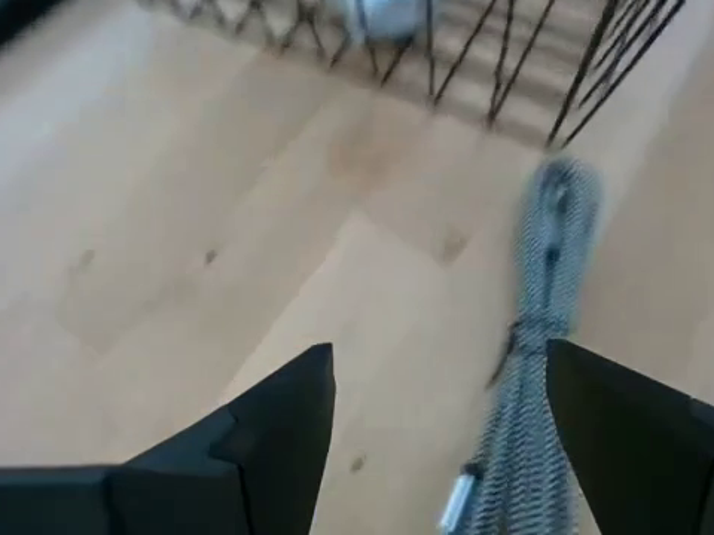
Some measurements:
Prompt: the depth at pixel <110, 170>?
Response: Pixel <110, 170> sits about 21.8 centimeters away.

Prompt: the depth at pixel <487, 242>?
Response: Pixel <487, 242> sits about 19.4 centimeters away.

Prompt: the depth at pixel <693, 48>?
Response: Pixel <693, 48> sits about 23.4 centimeters away.

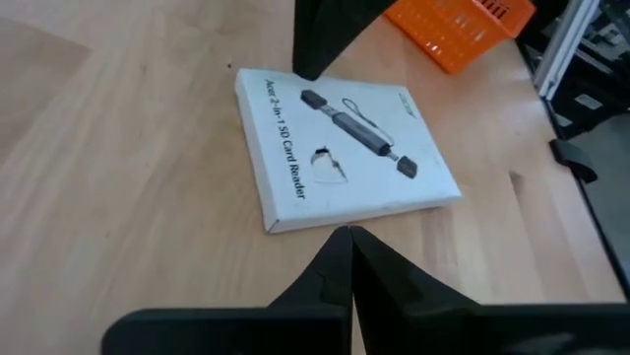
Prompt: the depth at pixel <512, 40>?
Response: Pixel <512, 40> sits about 39.7 centimeters away.

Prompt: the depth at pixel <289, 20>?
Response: Pixel <289, 20> sits about 22.1 centimeters away.

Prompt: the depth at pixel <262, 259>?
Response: Pixel <262, 259> sits about 13.4 centimeters away.

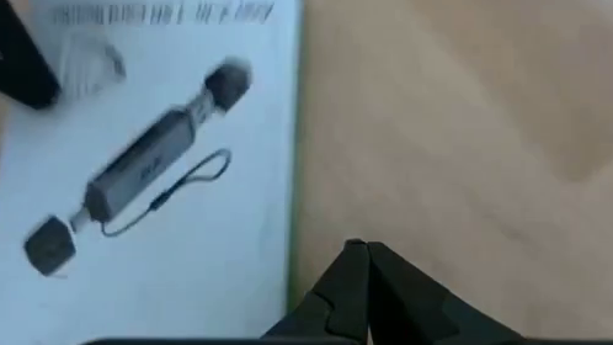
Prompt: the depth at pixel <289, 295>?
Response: Pixel <289, 295> sits about 10.8 centimeters away.

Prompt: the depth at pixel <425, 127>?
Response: Pixel <425, 127> sits about 11.5 centimeters away.

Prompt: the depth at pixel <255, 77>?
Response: Pixel <255, 77> sits about 12.2 centimeters away.

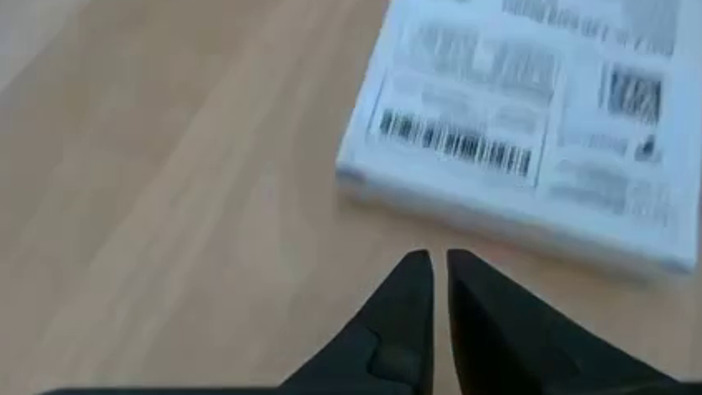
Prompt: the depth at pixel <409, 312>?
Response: Pixel <409, 312> sits about 7.7 centimeters away.

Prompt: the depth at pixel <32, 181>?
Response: Pixel <32, 181> sits about 13.5 centimeters away.

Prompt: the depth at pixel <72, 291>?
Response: Pixel <72, 291> sits about 12.7 centimeters away.

